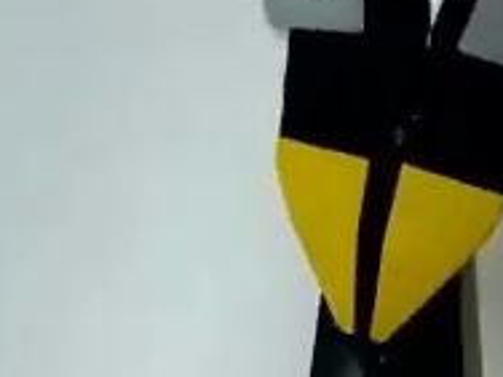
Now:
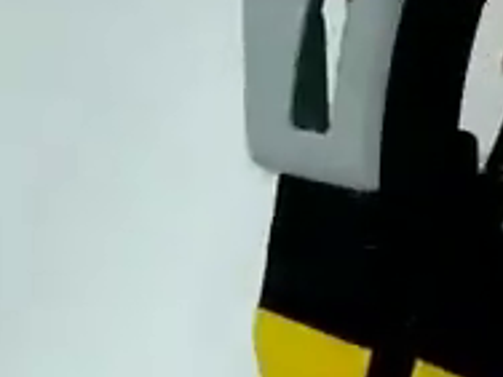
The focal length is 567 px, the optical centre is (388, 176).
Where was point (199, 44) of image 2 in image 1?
[183, 88]
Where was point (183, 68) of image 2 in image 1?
[169, 110]
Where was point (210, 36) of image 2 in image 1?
[193, 80]
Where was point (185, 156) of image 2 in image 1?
[176, 188]
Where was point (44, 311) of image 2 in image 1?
[41, 337]
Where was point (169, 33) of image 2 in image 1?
[154, 79]
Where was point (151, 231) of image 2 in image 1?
[145, 257]
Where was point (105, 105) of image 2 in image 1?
[95, 146]
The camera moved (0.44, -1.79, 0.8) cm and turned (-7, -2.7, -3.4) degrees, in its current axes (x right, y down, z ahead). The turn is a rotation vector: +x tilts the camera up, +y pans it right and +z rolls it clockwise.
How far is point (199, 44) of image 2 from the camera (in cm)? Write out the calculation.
Same point in image 1: (183, 88)
Lens distortion: too large to triangulate
Depth by eye ≈ 24.2 cm
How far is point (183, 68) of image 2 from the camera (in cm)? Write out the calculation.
Same point in image 1: (169, 110)
Lens distortion: too large to triangulate
Depth by eye ≈ 23.1 cm
